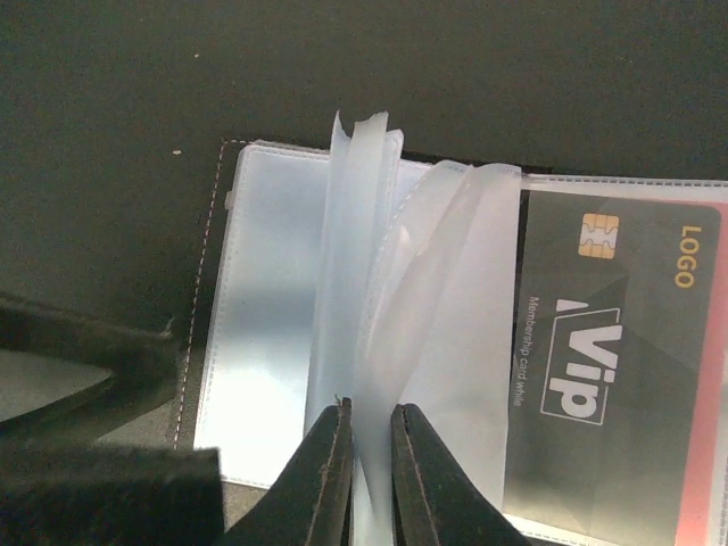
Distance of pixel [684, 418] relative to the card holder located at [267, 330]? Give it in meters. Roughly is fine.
0.11m
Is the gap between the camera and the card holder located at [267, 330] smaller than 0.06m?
No
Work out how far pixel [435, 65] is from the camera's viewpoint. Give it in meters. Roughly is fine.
0.13m
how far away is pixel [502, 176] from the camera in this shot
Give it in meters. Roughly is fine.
0.11m
